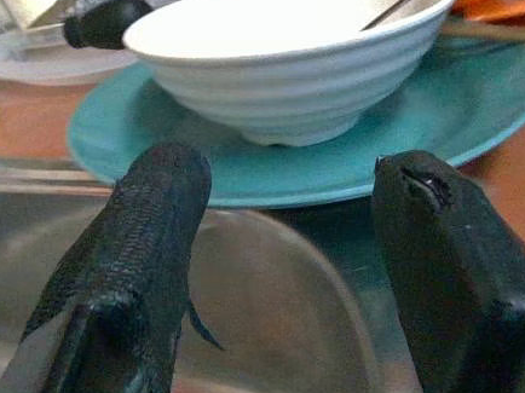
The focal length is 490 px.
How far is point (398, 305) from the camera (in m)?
0.086
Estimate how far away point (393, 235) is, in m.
0.089
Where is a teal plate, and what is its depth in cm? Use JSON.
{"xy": [461, 105], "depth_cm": 23.6}
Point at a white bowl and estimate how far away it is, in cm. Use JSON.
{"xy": [270, 57], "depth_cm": 17.4}
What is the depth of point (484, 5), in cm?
38.1
